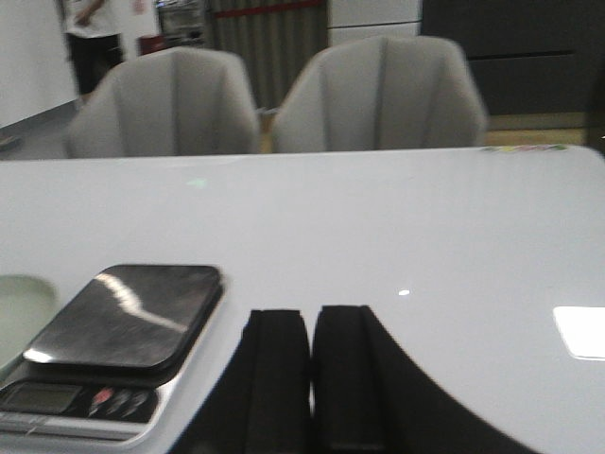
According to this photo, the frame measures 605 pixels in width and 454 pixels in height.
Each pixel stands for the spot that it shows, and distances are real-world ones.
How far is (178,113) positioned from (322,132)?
15.25 inches

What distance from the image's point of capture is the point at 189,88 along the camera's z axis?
1.188 metres

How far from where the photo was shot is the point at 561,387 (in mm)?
359

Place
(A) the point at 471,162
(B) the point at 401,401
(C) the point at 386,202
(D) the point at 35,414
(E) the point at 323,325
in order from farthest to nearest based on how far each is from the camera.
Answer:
(A) the point at 471,162 > (C) the point at 386,202 > (D) the point at 35,414 > (E) the point at 323,325 > (B) the point at 401,401

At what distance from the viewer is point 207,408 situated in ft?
0.254

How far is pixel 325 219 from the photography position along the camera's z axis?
641 mm

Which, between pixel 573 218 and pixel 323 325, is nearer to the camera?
pixel 323 325

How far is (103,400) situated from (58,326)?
101 millimetres

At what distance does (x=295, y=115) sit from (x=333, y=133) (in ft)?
0.349

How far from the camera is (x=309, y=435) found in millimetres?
75

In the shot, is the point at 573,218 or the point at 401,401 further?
the point at 573,218

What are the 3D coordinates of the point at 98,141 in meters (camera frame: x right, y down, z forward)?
(-0.500, -0.186, 1.165)

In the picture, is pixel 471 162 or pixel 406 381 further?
pixel 471 162

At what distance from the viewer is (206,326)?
1.380 feet

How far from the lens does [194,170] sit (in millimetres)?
864

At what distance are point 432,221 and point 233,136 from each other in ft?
2.093

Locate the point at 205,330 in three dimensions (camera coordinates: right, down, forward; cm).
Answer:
(-8.5, 10.3, 42.0)

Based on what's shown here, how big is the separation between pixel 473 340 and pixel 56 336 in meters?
0.363

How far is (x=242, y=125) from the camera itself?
3.575 ft

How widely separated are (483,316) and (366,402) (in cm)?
39.5

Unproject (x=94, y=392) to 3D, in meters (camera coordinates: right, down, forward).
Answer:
(-0.159, 0.136, 0.363)

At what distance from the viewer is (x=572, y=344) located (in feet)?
1.299

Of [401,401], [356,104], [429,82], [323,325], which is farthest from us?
[356,104]
